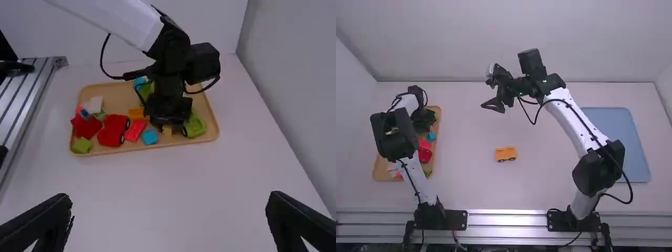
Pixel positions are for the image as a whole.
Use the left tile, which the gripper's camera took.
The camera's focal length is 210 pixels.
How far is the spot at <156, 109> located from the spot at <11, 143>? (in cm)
approximately 35.5 cm
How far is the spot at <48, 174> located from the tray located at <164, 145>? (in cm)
approximately 27.5 cm
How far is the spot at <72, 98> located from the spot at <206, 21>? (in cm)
approximately 50.3 cm
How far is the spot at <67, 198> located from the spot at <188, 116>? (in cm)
approximately 37.9 cm
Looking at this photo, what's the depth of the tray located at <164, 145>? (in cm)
approximately 50.8 cm
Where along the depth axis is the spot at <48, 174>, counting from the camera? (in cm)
approximately 46.6 cm
